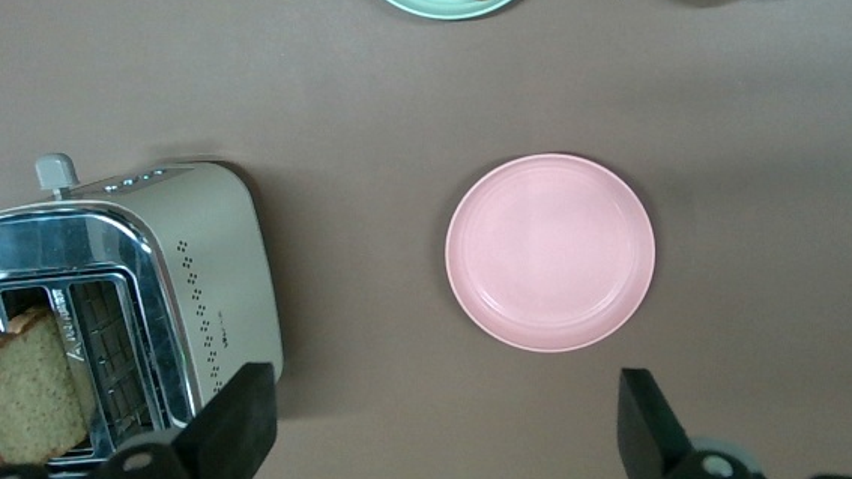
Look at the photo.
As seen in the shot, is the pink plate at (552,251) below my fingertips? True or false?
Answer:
False
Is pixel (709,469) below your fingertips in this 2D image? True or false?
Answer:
True
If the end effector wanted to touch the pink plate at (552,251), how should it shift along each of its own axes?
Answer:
3.0 inches to the right, 1.8 inches down and 16.1 inches forward
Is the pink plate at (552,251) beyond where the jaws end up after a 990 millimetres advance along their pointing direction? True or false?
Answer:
False
